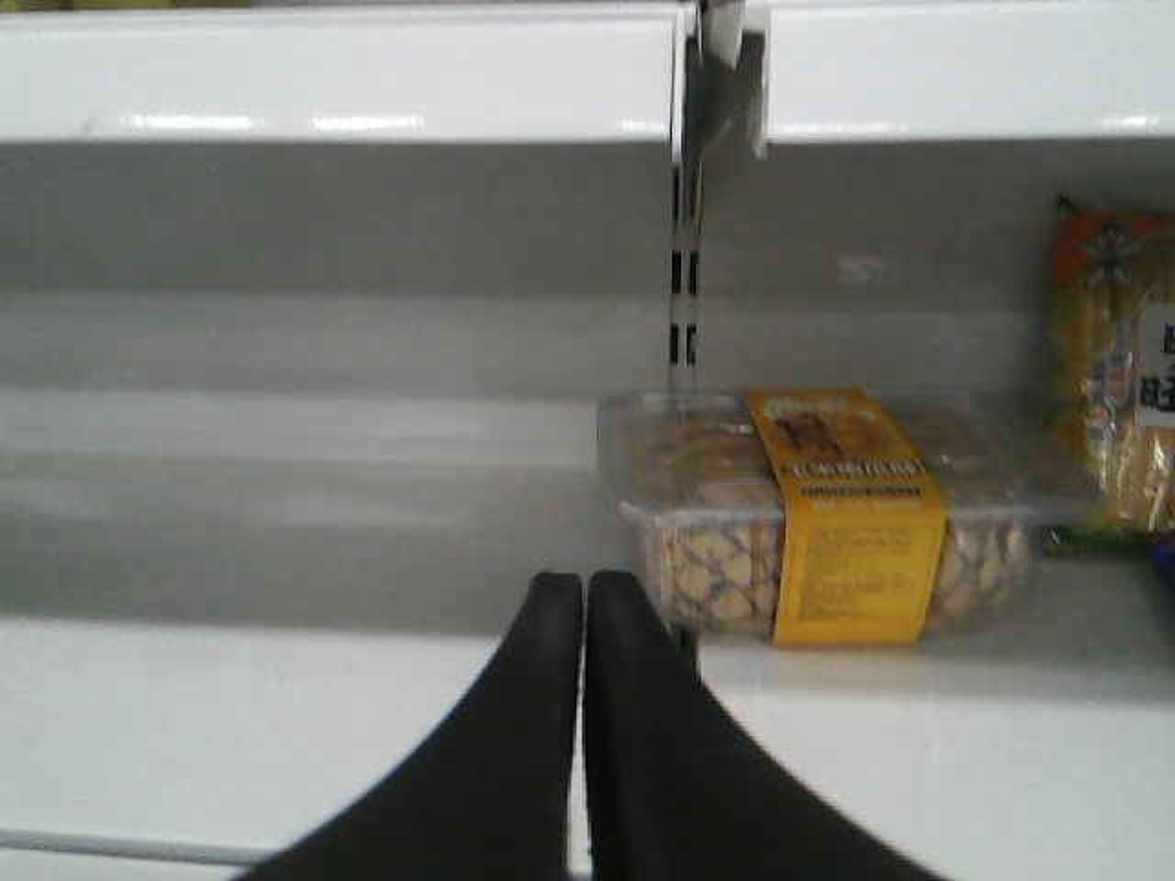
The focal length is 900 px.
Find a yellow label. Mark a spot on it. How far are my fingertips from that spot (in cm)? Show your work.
Where the fingertips would meet: pixel (585, 634), depth ≈ 12.0 cm
Yellow label: pixel (867, 512), depth ≈ 41.4 cm
Ahead = object depth - fingertip depth = 41.4 - 12.0 = 29.4 cm
Right of the fingertips ≈ 12.9 cm
Down from the fingertips ≈ 1.7 cm
Distance = sqrt(ahead^2 + right^2 + down^2) = sqrt(29.4^2 + 12.9^2 + 1.7^2) = 32.2 cm
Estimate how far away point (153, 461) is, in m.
0.694
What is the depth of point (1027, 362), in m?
0.595
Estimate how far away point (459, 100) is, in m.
0.231
